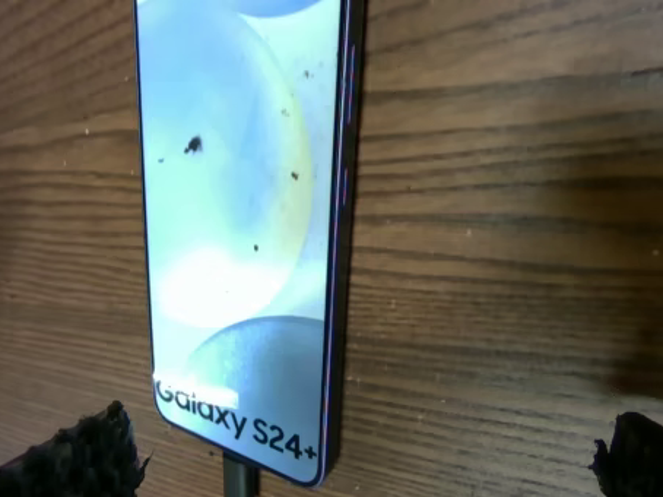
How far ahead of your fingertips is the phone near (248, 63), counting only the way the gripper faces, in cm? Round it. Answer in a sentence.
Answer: The approach depth from the fingertips to the phone near (248, 63) is about 6 centimetres.
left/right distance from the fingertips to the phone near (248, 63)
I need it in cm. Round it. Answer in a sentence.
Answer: The side offset from the fingertips to the phone near (248, 63) works out to 4 centimetres left.
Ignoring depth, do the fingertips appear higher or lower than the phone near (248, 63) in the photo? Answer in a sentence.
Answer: The fingertips are lower in the photo.
